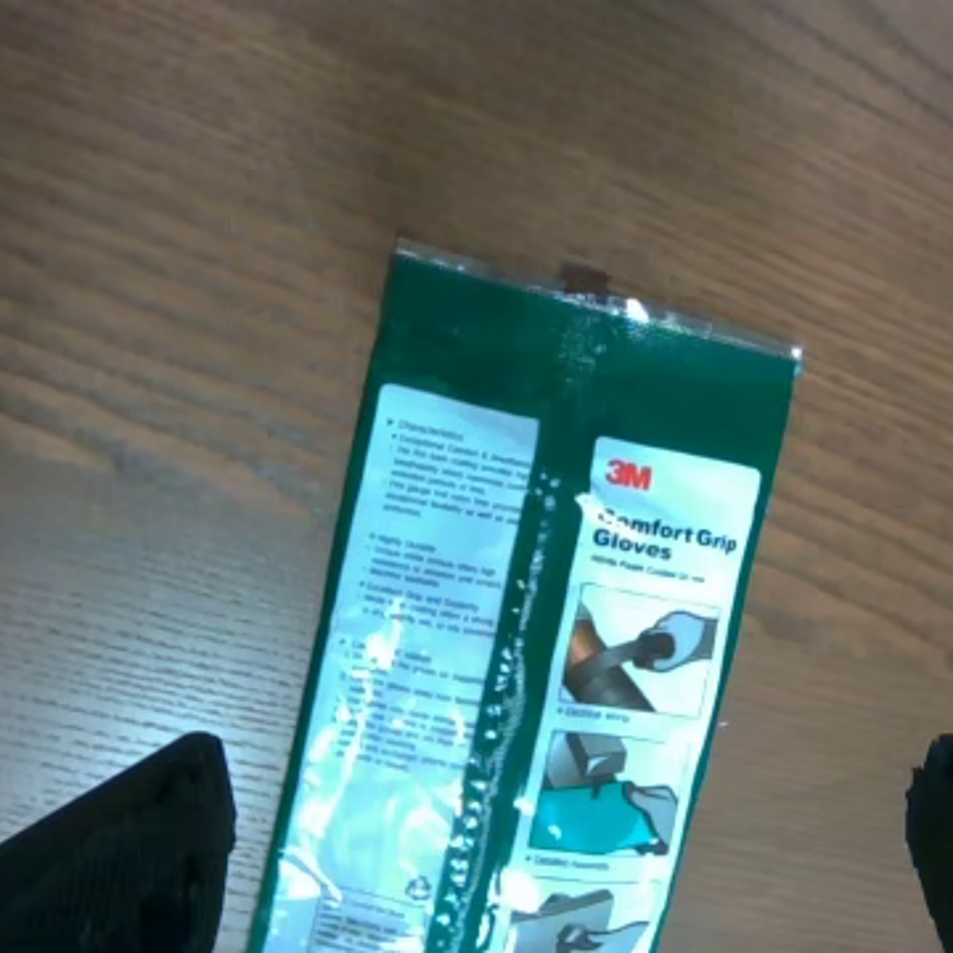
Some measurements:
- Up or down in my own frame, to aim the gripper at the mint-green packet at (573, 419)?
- It's down.
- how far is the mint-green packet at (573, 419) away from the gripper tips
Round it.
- I estimate 0.19 meters.
